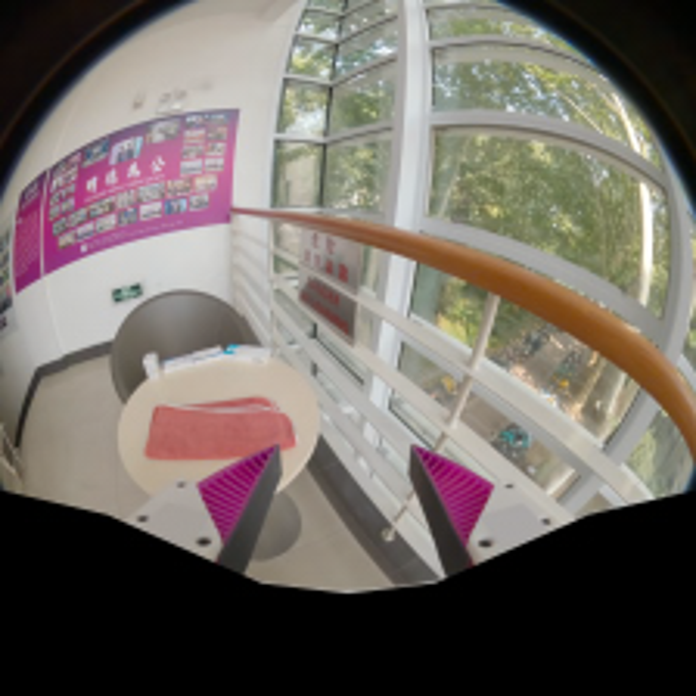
(1) Locate a small green sign with one point.
Solution: (125, 290)
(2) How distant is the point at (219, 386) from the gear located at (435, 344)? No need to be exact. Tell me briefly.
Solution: This photo doesn't show any gear.
